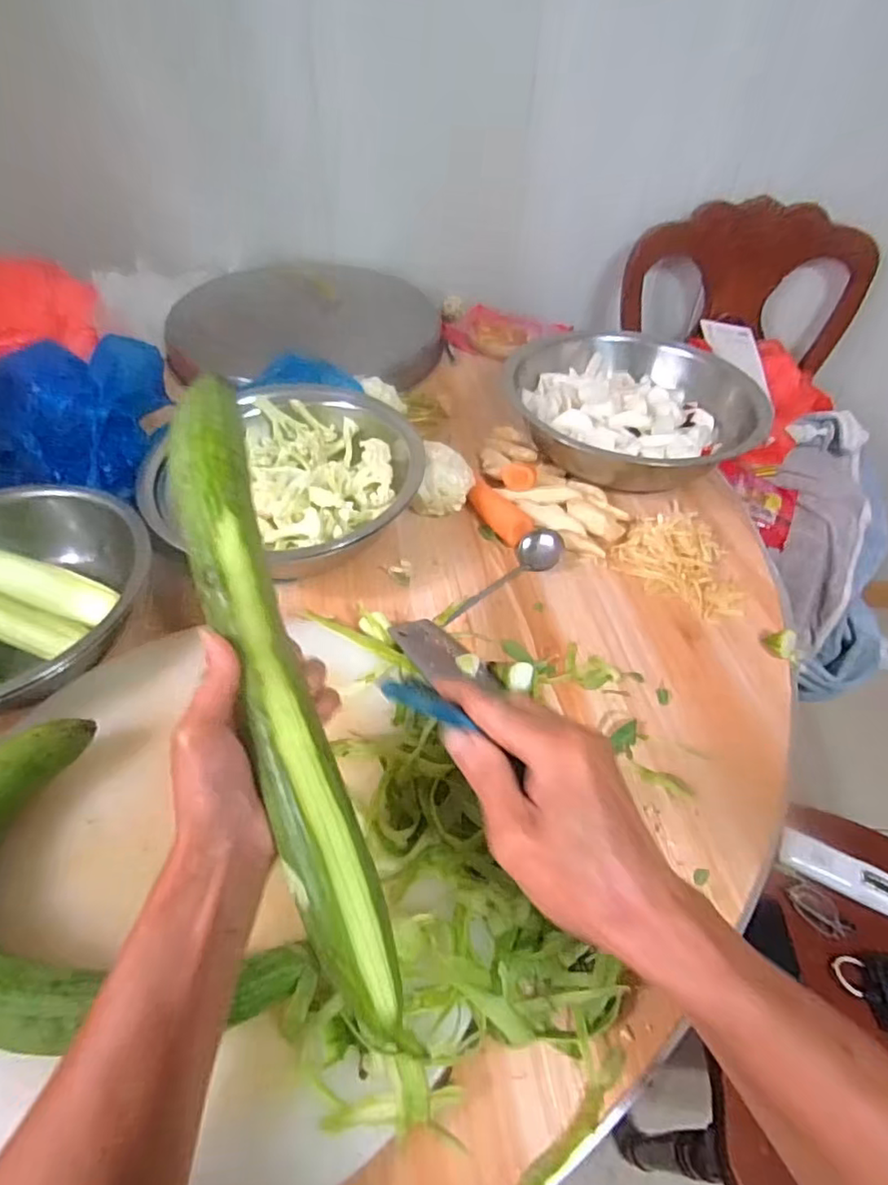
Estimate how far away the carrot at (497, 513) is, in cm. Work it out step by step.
Edges: (472, 487), (523, 538)
True span ≈ 8.3 cm
Span in pixels = √((523 − 472)² + (538 − 487)²) = 72 px
Focal length ≈ 610 px
Distance from the camera = focal length × true span ÷ span in pixels = 610 × 8.3 ÷ 72 = 70.3 cm
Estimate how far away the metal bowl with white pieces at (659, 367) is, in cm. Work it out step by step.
Edges: (520, 414), (772, 414)
True span ≈ 33.5 cm
Span in pixels = 772 − 520 = 252 px
Distance from the camera = focal length × true span ÷ span in pixels = 610 × 33.5 ÷ 252 = 81.1 cm
